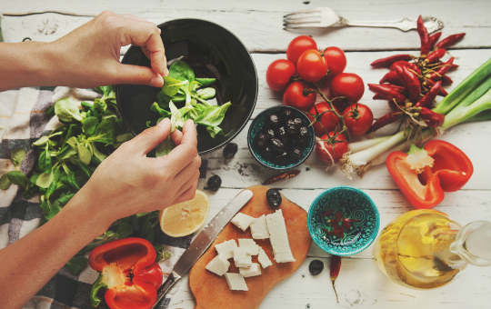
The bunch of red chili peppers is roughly 96 millimeters across.
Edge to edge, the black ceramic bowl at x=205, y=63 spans 165 millimeters.
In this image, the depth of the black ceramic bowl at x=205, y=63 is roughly 502 millimeters.
